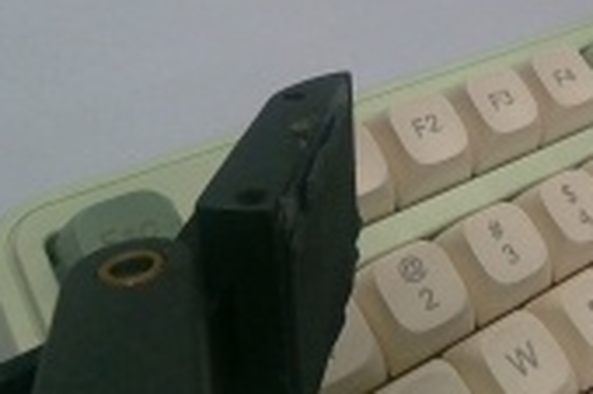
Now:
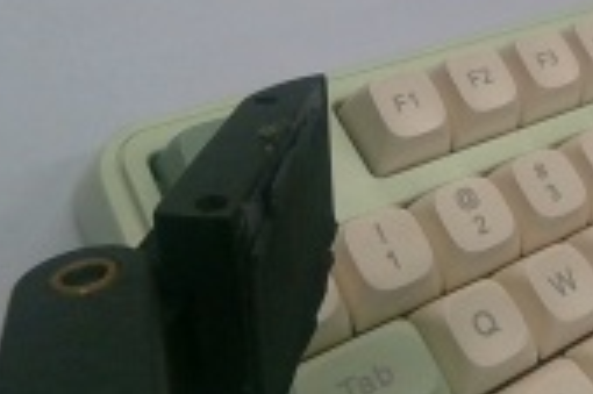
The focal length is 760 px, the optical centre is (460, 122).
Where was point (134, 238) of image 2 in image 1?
[25, 339]
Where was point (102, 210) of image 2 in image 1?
out of view
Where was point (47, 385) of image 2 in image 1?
on the gripper
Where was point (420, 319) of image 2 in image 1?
out of view
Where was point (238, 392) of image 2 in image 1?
on the gripper
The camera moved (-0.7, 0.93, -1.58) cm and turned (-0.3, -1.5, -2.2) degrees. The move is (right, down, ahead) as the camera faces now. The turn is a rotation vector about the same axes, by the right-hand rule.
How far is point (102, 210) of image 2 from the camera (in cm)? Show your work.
Same point in image 1: out of view, so can't triangulate
Estimated depth ≈ 13.8 cm
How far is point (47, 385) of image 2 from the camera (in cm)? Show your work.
Same point in image 1: it moves with the camera, so can't triangulate
Estimated depth ≈ 5.5 cm
